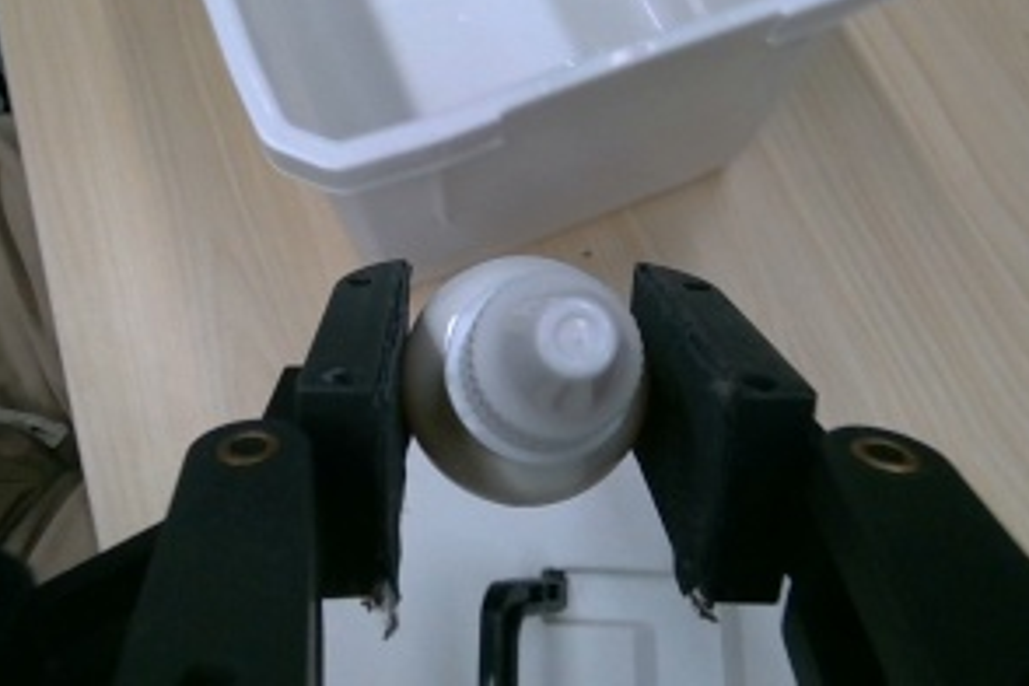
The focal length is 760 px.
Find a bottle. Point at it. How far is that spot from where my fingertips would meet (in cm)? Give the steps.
Where the fingertips would meet: at (502, 324), depth ≈ 11.2 cm
Bottle: at (526, 404), depth ≈ 8.2 cm
Ahead = object depth - fingertip depth = 8.2 - 11.2 = -3.0 cm
Right of the fingertips ≈ 0.0 cm
Down from the fingertips ≈ 0.6 cm
Straight-line distance = √(ahead² + right² + down²) = √((-3.0)² + 0.0² + 0.6²) = 3.1 cm
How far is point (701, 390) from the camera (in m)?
0.08
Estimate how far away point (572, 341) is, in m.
0.08
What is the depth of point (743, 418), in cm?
7.1
